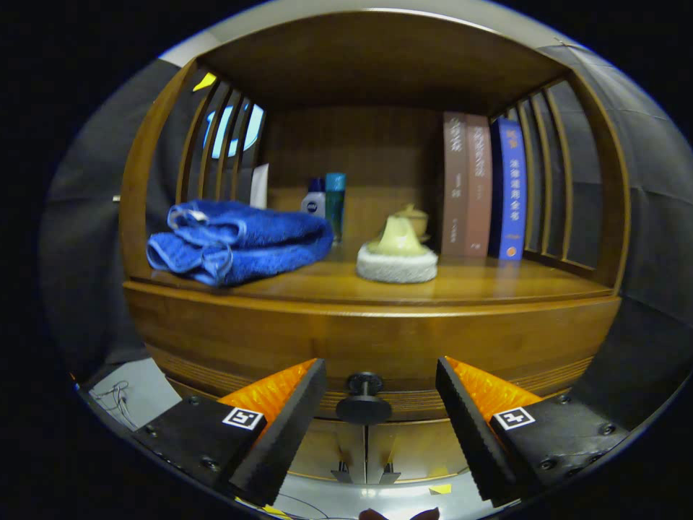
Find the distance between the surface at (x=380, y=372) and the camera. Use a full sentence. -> From the viewpoint of this photo, the surface at (x=380, y=372) is 0.143 meters away.
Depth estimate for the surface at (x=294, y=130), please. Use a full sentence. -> Relative to the camera, the surface at (x=294, y=130) sits at a depth of 0.453 meters.
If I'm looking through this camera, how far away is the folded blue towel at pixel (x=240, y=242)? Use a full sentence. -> Seen from the camera, the folded blue towel at pixel (x=240, y=242) lies at a depth of 0.186 meters.
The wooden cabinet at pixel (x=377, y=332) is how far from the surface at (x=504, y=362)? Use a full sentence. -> From the surface at (x=504, y=362) to the wooden cabinet at pixel (x=377, y=332) it is 0.105 meters.
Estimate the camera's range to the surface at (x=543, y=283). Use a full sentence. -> The surface at (x=543, y=283) lies at roughly 0.169 meters from the camera.
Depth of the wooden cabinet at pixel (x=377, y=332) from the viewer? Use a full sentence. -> The wooden cabinet at pixel (x=377, y=332) lies at roughly 0.139 meters from the camera.
